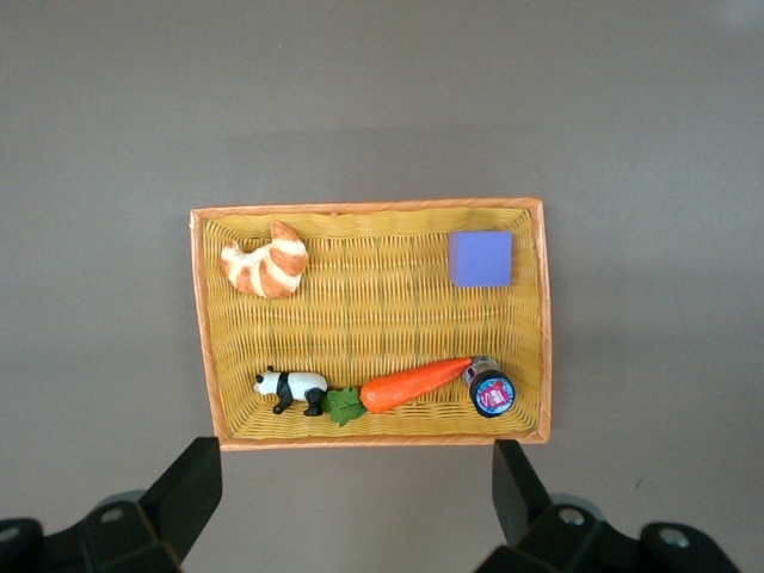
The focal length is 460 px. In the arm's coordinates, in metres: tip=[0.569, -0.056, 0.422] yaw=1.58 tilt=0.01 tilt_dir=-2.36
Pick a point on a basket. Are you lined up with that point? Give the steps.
Basket: at (375, 309)
Where the gripper would land: (381, 315)
Offset right in the image ≈ -0.007 m
Offset up in the image ≈ 0.007 m
Image right, in the arm's axes = (cos(yaw), sin(yaw)) = (cos(1.58), sin(1.58)) = (-0.009, 1.000)
Image up, in the arm's axes = (-sin(yaw), cos(yaw)) = (-1.000, -0.009)
Move = offset right * image right + offset up * image up = -0.007 * (-0.009, 1.000) + 0.007 * (-1.000, -0.009) = (-0.007, -0.007) m
Target = tip + move = (0.569, -0.056) + (-0.007, -0.007) = (0.562, -0.063) m
Distance to move = sqrt((-0.007)^2 + (-0.007)^2) = 0.010 m
Lined up (within 0.02 m)? 0.010 < 0.02, so yes
